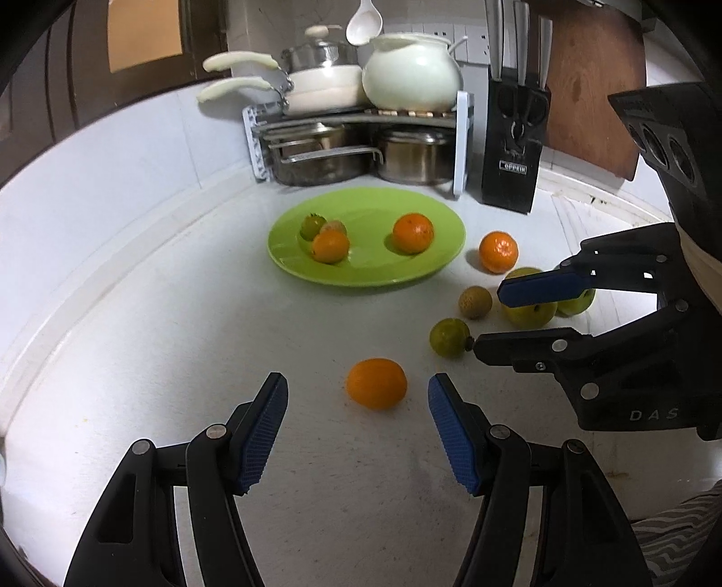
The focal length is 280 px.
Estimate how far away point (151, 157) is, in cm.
30.2
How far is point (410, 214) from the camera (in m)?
0.263
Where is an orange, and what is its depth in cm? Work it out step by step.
Position in the image: (377, 383)
Opposite edges: (350, 370), (404, 396)
Size in the image = sqrt((404 - 350)^2 + (396 - 370)^2) = 60 px
Physical size: about 3.6 cm
Depth = focal length * physical size / size in the image = 280 * 3.6 / 60 = 16.8 cm
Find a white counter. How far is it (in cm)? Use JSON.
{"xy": [181, 339], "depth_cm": 21.9}
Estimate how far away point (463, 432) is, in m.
0.075
